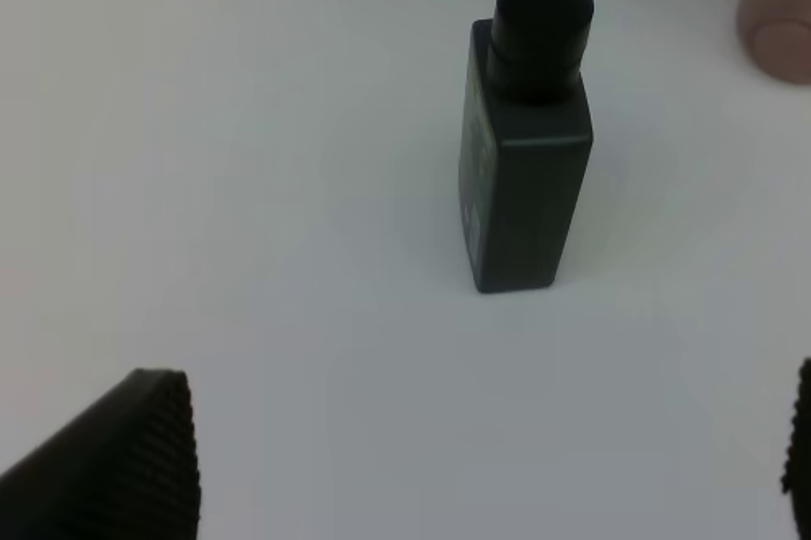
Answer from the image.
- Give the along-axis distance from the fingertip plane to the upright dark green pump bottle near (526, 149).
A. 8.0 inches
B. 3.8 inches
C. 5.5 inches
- A.
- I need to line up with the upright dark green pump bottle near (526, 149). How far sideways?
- 0.7 inches right
